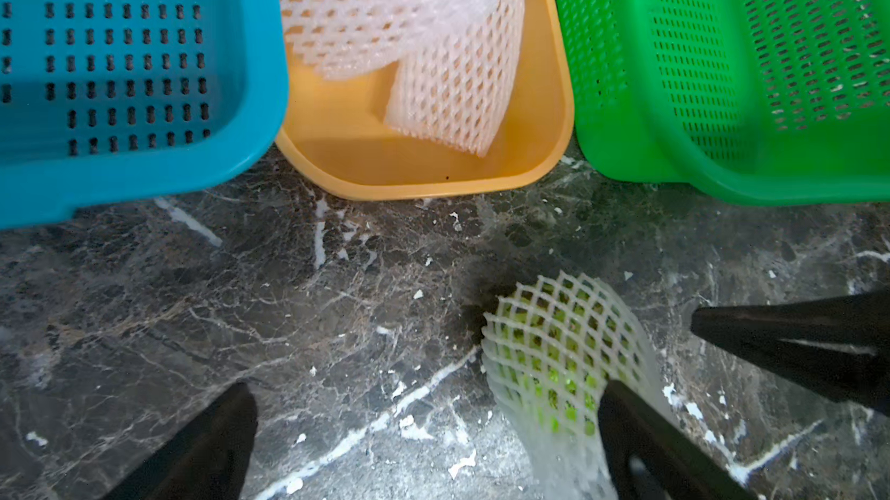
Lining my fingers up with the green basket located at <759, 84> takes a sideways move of 0.31 metres right.
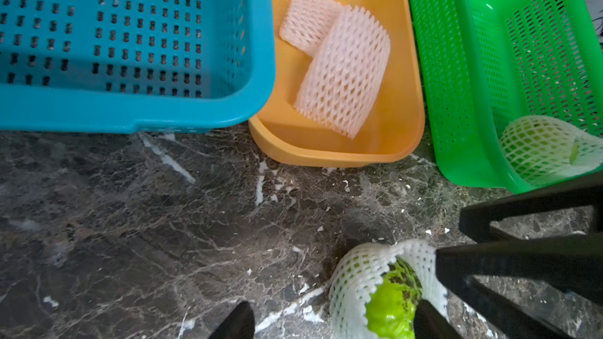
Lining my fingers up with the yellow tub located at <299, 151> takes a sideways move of 0.02 metres left.
